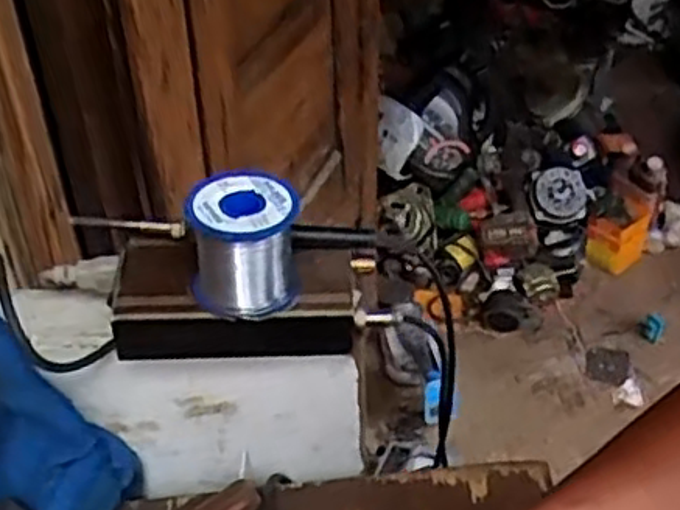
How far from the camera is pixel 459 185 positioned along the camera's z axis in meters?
1.568

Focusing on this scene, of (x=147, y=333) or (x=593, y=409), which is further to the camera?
(x=593, y=409)

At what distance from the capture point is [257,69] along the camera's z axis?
37.10 inches

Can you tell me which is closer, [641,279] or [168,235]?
[168,235]

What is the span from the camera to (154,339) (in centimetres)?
54.2

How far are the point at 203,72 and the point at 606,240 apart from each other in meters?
0.929

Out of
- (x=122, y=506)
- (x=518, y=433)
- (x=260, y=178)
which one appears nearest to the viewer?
(x=260, y=178)

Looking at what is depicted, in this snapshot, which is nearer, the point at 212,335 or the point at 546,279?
the point at 212,335

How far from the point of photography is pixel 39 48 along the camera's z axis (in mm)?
763

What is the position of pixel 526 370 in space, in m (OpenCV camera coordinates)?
(0.326, 0.203, 1.525)

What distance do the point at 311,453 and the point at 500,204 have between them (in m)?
1.039

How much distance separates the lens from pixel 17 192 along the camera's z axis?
79.2cm

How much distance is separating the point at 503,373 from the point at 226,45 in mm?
863

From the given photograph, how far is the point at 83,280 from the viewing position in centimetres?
57.9

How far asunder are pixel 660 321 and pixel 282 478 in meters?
1.084

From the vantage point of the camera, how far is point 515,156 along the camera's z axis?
1561mm

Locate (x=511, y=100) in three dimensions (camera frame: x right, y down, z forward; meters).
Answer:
(0.301, -0.272, 1.546)

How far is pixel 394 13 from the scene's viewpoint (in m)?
1.614

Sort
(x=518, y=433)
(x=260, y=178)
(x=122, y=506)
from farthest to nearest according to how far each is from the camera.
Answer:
(x=518, y=433)
(x=122, y=506)
(x=260, y=178)

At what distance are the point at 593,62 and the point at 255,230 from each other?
125.1 centimetres

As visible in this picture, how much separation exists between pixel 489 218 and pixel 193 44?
0.891 meters

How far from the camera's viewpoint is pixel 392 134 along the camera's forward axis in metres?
1.445

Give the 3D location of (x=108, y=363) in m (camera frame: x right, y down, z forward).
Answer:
(-0.144, 0.068, 0.573)
